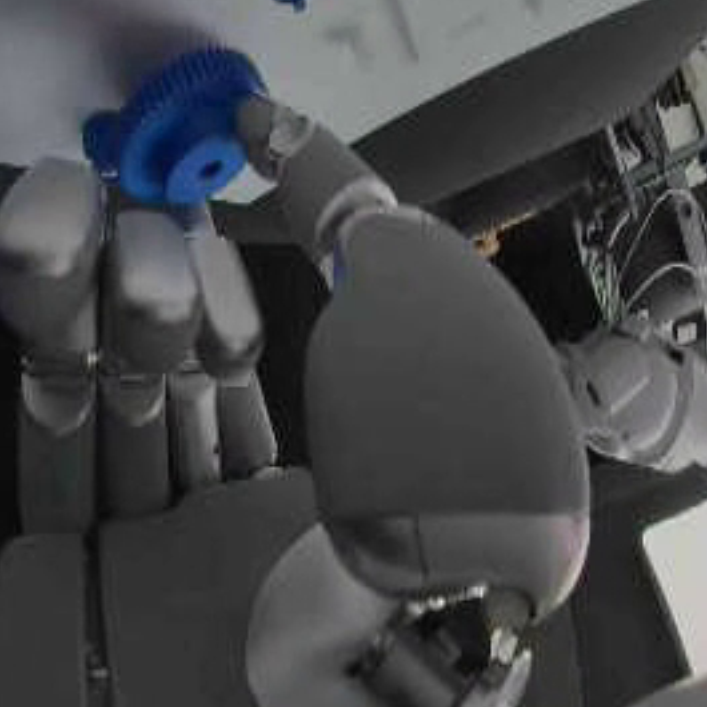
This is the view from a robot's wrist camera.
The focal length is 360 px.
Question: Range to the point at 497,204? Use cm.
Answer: 122.5 cm

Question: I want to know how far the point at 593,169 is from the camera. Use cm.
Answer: 105.4 cm

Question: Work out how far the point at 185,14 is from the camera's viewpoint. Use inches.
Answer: 3.3 in

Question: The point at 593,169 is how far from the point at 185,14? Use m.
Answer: 1.381 m

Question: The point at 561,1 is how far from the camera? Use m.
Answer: 0.136 m

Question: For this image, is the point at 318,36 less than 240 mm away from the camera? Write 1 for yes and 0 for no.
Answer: 1

